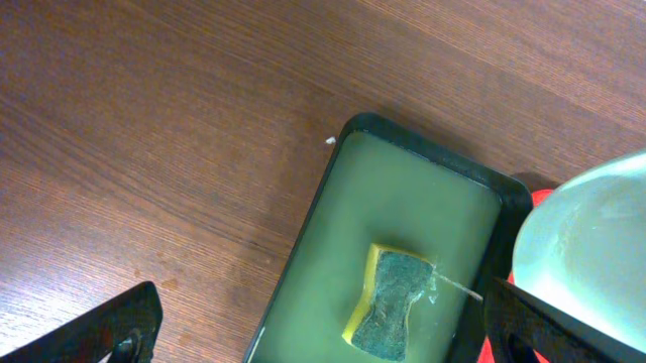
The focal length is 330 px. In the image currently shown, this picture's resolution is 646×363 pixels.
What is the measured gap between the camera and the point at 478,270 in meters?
0.319

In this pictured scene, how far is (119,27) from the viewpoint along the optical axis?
0.305m

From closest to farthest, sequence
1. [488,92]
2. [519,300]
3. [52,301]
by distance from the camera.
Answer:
[519,300] → [52,301] → [488,92]

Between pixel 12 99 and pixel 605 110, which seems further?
pixel 605 110

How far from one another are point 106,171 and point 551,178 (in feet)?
1.441

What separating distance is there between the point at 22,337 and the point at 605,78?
62.6cm

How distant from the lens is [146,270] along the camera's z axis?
0.959 feet

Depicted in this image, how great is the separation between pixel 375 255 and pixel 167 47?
0.909ft

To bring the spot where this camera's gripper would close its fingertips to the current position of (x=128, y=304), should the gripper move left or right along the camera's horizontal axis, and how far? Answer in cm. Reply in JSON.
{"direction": "left", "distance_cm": 4.8}

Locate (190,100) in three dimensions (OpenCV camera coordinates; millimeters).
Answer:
(-127, -77, 307)

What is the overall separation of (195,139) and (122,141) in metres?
0.065

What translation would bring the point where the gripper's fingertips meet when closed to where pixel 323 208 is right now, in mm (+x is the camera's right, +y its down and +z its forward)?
(-1, -9, 214)

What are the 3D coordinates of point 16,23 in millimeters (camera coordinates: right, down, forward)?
(-280, -144, 295)

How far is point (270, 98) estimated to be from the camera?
1.036 feet

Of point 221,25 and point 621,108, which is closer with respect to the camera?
point 221,25

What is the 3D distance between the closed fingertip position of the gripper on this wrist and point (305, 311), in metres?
0.223

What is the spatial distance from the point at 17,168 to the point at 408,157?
1.164 ft

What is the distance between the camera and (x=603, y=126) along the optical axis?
354 millimetres

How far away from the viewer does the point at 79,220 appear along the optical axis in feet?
0.948

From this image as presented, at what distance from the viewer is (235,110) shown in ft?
1.022

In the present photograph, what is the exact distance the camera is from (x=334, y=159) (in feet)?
1.010

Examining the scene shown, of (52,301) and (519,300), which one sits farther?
(52,301)

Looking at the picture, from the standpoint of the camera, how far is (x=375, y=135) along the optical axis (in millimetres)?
318

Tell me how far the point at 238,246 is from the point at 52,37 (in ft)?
0.843

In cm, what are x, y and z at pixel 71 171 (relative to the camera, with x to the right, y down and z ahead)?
(-22.8, -0.9, 29.1)

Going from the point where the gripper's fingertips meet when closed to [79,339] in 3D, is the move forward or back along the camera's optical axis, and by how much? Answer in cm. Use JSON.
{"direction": "back", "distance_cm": 3.1}

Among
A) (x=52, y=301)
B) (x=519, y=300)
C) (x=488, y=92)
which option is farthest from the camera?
(x=488, y=92)
